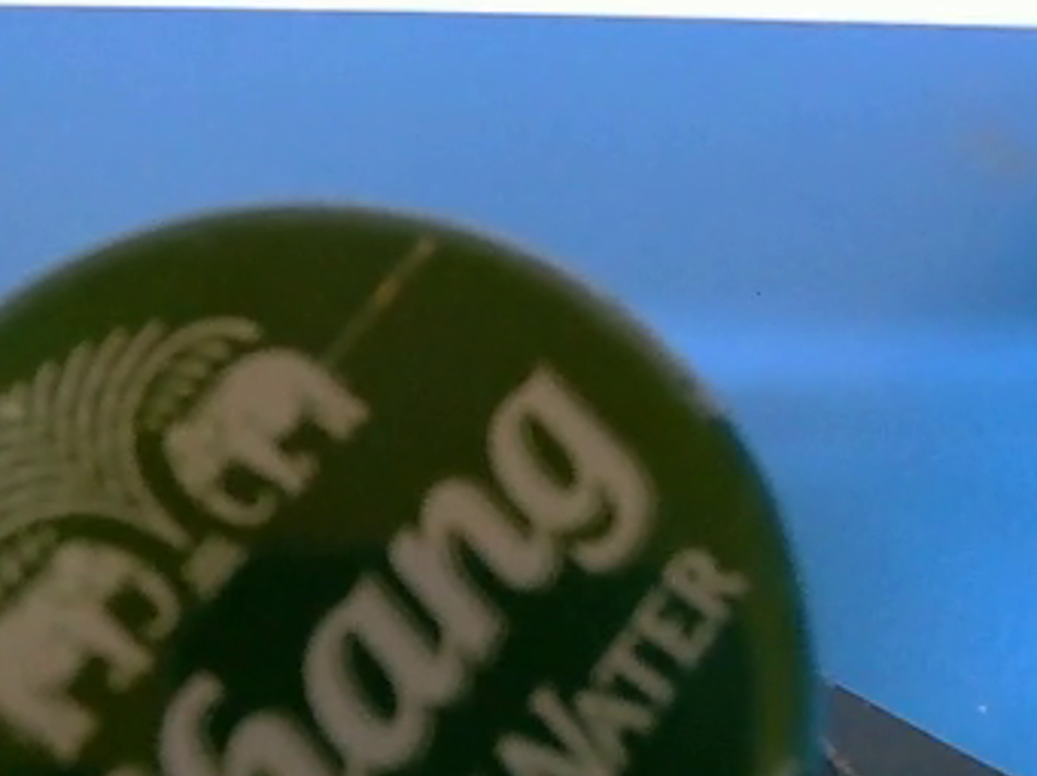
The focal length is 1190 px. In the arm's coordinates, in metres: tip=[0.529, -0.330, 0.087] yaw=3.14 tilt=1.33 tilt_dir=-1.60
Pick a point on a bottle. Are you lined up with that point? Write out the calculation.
Bottle: pixel (299, 680)
Spot straight below the gripper: (370, 693)
Gap right in the image: about -0.010 m
Gap up in the image: about -0.033 m
Image right, in the arm's axes = (cos(yaw), sin(yaw)) = (cos(3.14), sin(3.14)) = (-1.000, 0.002)
Image up, in the arm's axes = (-sin(yaw), cos(yaw)) = (-0.002, -1.000)
Move = gap right * image right + gap up * image up = -0.010 * (-1.000, 0.002) + (-0.033) * (-0.002, -1.000) = (0.010, 0.033) m
Goal = tip + move = (0.529, -0.330) + (0.010, 0.033) = (0.539, -0.297) m
Distance to move = sqrt(0.010^2 + 0.033^2) = 0.034 m
Lined up (within 0.02 m)? 0.034 >= 0.02, so no
